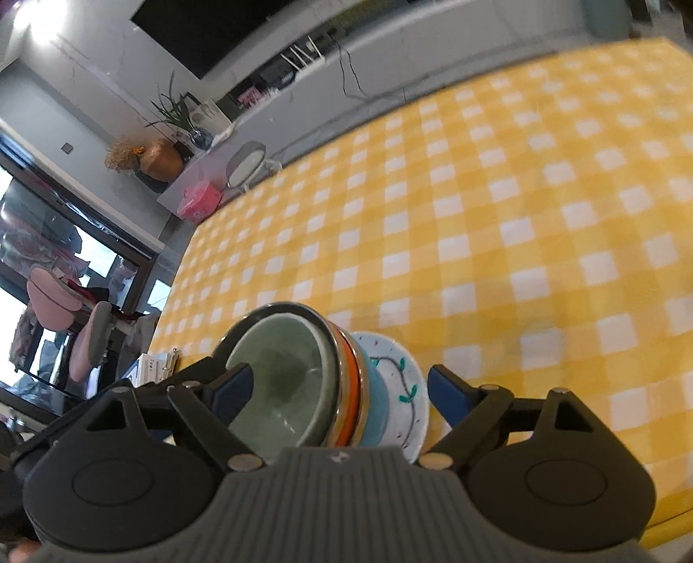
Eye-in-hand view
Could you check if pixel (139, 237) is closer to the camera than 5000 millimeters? Yes
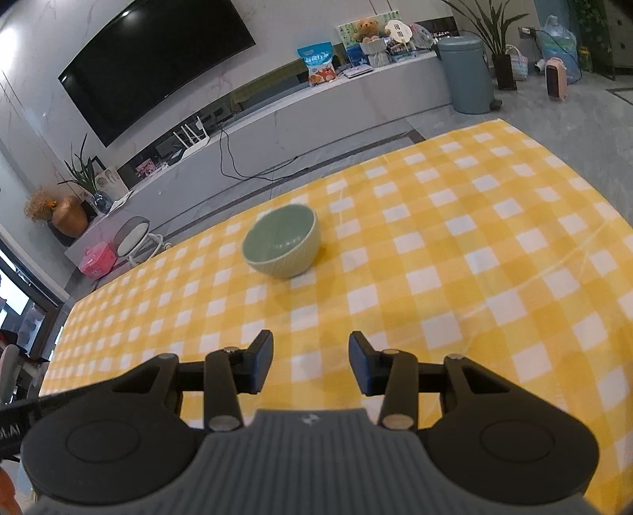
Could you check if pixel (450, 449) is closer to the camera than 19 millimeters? No
